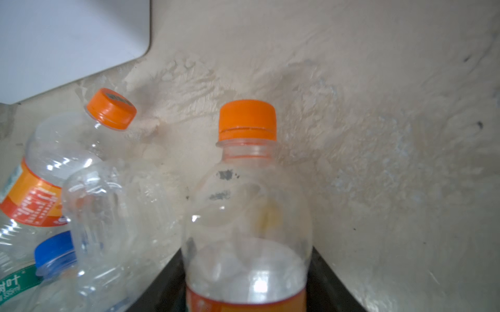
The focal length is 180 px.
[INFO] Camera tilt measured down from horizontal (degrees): 72
